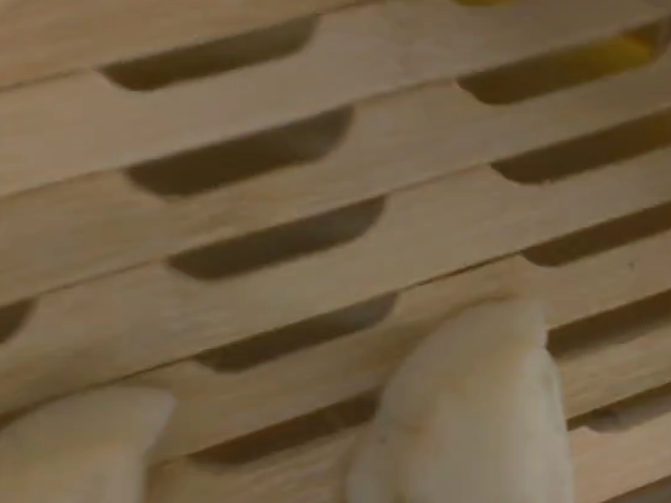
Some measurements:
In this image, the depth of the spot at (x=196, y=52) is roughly 16.3 cm.
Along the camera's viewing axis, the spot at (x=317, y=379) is 16.2 cm out.
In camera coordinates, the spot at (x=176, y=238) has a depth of 16.1 cm.
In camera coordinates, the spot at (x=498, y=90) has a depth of 16.9 cm.
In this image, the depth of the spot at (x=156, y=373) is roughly 15.9 cm.
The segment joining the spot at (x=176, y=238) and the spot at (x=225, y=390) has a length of 2.3 cm.
